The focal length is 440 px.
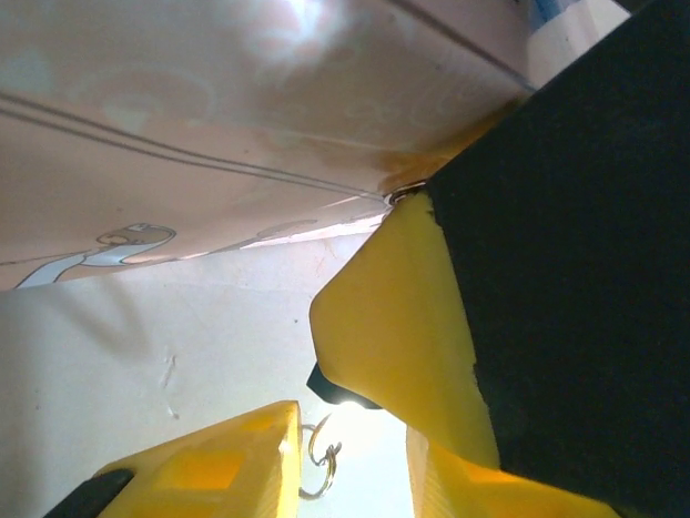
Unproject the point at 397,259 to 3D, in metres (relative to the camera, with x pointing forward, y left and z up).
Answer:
(0.061, -0.007, 0.000)

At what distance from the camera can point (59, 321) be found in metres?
0.085

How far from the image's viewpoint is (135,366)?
93mm

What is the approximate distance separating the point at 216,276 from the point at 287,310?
0.025 metres

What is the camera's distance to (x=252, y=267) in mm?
123

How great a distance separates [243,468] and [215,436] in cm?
1.2

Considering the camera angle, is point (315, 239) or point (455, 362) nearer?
point (455, 362)

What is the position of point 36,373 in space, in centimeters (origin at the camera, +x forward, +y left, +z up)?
(8.0, 5.7, -2.1)

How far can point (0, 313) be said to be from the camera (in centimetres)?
7.8

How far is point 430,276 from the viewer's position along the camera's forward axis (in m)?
0.058

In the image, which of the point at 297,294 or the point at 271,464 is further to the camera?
the point at 297,294

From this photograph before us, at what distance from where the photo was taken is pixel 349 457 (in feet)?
0.436

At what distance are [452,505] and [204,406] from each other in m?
0.066

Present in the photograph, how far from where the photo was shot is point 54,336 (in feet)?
0.274

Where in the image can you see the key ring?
(322,459)

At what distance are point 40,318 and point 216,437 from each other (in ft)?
0.137

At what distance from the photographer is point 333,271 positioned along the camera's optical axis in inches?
5.86

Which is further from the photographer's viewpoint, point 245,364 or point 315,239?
point 315,239
